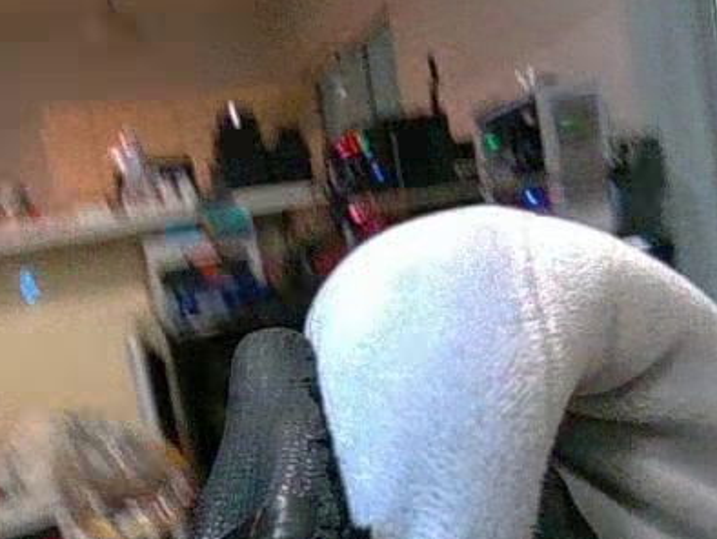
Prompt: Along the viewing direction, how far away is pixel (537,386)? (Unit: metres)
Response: Pixel (537,386) sits about 0.069 m away.

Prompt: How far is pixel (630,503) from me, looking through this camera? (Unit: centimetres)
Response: 8.8 cm from the camera.

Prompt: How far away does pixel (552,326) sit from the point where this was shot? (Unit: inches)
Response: It's 2.6 in away.

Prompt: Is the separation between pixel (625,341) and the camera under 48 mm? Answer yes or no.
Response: no

